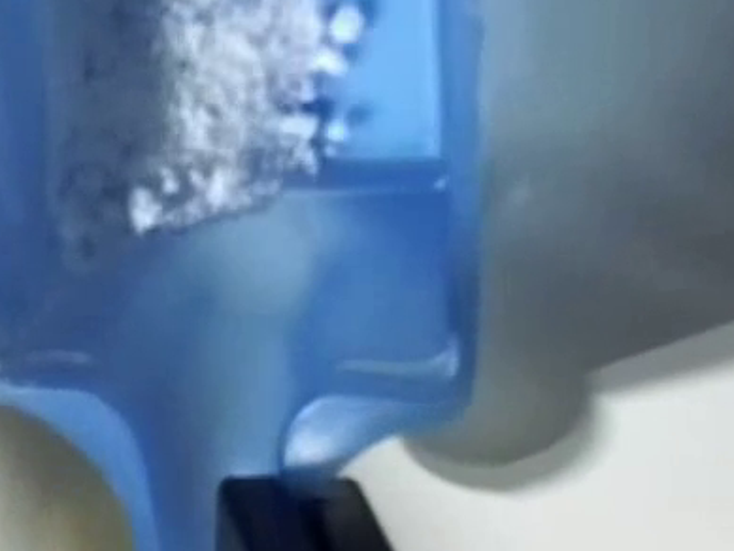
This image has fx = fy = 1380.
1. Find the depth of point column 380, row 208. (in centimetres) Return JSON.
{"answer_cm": 17.0}
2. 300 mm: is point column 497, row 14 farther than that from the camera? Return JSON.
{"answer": false}
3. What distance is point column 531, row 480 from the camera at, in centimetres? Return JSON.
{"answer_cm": 21.8}
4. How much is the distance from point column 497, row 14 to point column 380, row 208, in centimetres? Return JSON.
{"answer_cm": 3.1}
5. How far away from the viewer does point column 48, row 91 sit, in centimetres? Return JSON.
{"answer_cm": 16.1}
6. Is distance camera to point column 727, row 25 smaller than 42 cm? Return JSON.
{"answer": true}
